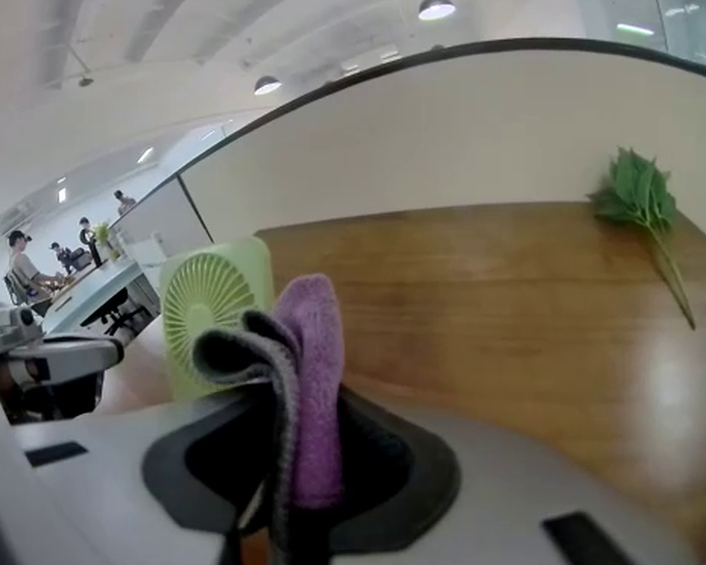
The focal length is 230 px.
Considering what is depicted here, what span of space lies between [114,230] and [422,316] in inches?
74.55

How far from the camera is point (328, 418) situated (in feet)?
0.30

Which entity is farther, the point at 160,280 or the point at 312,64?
the point at 312,64

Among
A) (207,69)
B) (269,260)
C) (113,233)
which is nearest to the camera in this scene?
(269,260)

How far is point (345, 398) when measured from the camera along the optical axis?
9.3 centimetres

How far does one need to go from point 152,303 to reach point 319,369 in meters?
2.45

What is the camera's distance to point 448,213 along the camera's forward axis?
40.2 cm

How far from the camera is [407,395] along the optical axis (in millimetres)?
174

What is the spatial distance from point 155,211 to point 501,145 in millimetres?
1214

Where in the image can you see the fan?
(207, 306)

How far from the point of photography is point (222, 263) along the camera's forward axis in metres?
0.15

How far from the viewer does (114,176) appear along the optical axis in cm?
282.6

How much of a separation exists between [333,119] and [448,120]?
210 mm

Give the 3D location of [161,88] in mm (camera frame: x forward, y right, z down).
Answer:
(2236, -3074, -3300)

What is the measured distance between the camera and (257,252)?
0.498ft

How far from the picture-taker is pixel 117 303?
1.55 metres

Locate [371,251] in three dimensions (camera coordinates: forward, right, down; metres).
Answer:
(0.362, 0.029, -0.049)

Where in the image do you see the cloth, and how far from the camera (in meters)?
[308,374], 0.098 meters

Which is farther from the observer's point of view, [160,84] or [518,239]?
[160,84]
